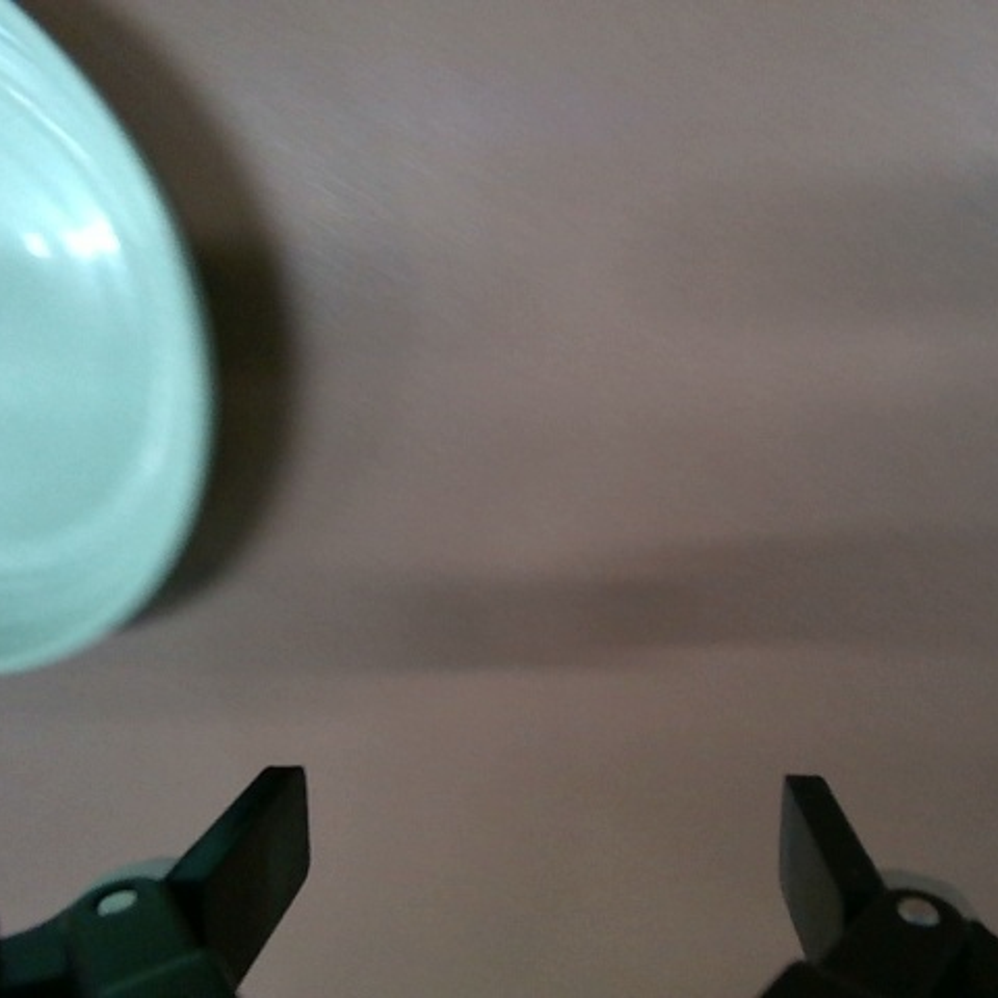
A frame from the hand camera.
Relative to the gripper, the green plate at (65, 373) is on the left.
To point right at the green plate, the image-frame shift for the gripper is up.
